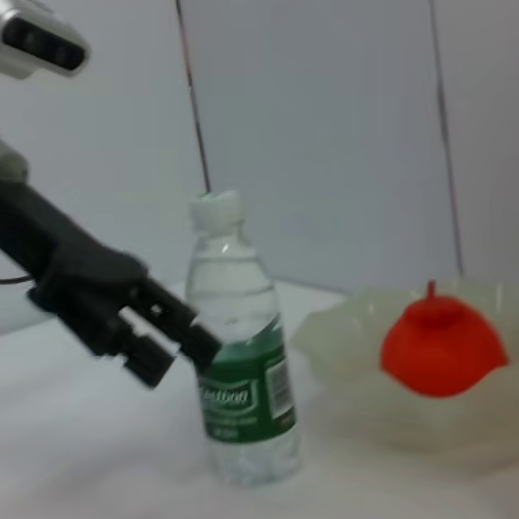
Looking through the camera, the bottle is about 0.506 metres away.
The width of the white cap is 0.031 metres.
